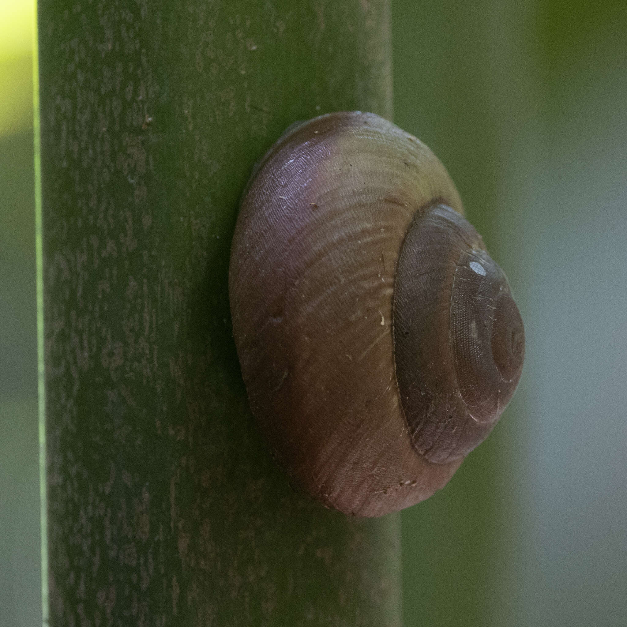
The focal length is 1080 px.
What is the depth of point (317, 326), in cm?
6.5
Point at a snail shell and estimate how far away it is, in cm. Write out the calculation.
Pixel: (367, 316)
Opposite edges: (329, 115), (401, 507)
Apparent size = sqrt((401 - 329)**2 + (507 - 115)**2) = 399 px
True size ~ 2.5 cm
Distance = focal length * true size / apparent size = 1080 * 2.5 / 399 = 6.8 cm
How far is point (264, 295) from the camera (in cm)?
6.6
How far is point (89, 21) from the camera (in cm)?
6.9
